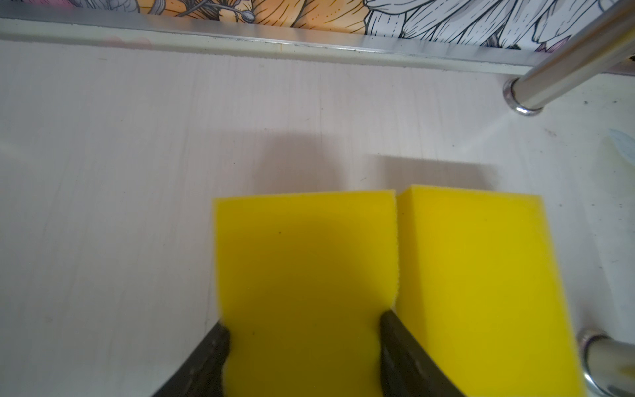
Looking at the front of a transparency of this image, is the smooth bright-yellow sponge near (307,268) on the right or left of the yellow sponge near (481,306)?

left

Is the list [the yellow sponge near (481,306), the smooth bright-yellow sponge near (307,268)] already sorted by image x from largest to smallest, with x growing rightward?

yes

